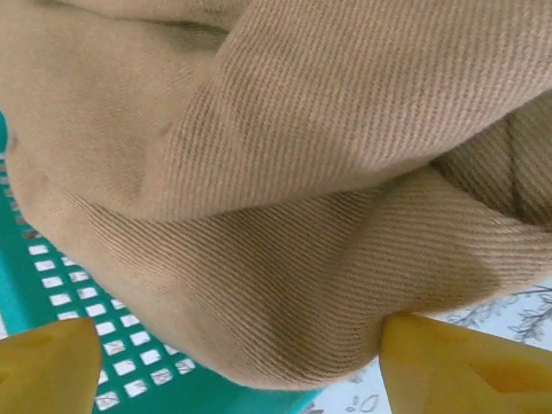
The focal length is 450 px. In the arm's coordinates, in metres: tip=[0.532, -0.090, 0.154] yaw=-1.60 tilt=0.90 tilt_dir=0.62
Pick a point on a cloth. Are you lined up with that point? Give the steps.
Cloth: pixel (296, 129)
Where the gripper would land if lowered straight down: (240, 338)
Gap right in the picture ≈ 0.024 m
Gap up in the picture ≈ 0.037 m
Picture right, in the arm's axes = (cos(yaw), sin(yaw)) = (cos(-1.60), sin(-1.60)) = (-0.029, -1.000)
Picture up, in the arm's axes = (-sin(yaw), cos(yaw)) = (1.000, -0.029)
Move = gap right · picture right + gap up · picture up = 0.024 · (-0.029, -1.000) + 0.037 · (1.000, -0.029) = (0.036, -0.025) m
Target = tip + move = (0.532, -0.090) + (0.036, -0.025) = (0.568, -0.115) m
Length of the move = √(0.036² + (-0.025)²) = 0.044 m
Lined up (within 0.02 m)? 0.044 ≥ 0.02, so no
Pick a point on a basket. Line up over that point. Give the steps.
Basket: pixel (156, 397)
Where the gripper would land if lowered straight down: (240, 338)
Gap right in the picture ≈ -0.091 m
Gap up in the picture ≈ -0.037 m
Picture right, in the arm's axes = (cos(yaw), sin(yaw)) = (cos(-1.60), sin(-1.60)) = (-0.029, -1.000)
Picture up, in the arm's axes = (-sin(yaw), cos(yaw)) = (1.000, -0.029)
Move = gap right · picture right + gap up · picture up = -0.091 · (-0.029, -1.000) + (-0.037) · (1.000, -0.029) = (-0.034, 0.092) m
Target = tip + move = (0.532, -0.090) + (-0.034, 0.092) = (0.498, 0.002) m
Length of the move = √((-0.034)² + 0.092²) = 0.098 m
Already lined up (within 0.02 m)? 0.098 ≥ 0.02, so no
